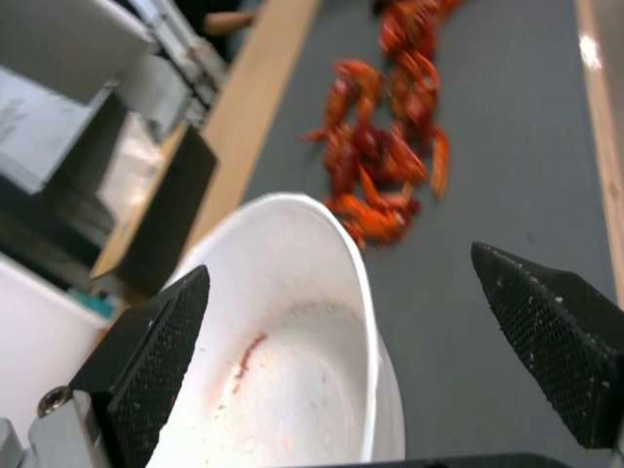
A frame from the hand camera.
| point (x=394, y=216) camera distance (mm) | 295 |
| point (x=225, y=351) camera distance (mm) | 328 |
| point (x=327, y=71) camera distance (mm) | 486 |
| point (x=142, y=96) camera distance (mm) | 2517 |
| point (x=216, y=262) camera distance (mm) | 311 |
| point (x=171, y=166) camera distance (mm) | 501 |
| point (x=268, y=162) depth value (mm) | 467 |
